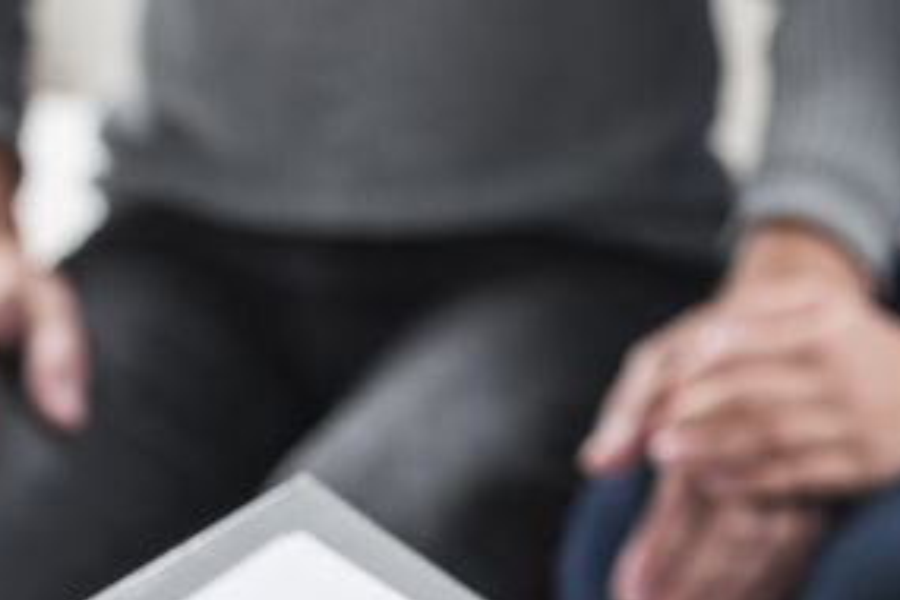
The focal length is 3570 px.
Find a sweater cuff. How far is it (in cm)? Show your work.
Pixel: (822, 213)
Edge pixels: (750, 187), (895, 241)
Span in pixels = sqrt((895 - 750)^2 + (241 - 187)^2) = 155 px
Physical span: about 7.8 cm
Distance = focal length * physical span / span in pixels = 3570 * 7.8 / 155 = 179.7 cm
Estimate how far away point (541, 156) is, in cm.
187.9
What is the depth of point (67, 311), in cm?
184.7
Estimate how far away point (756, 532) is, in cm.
167.6
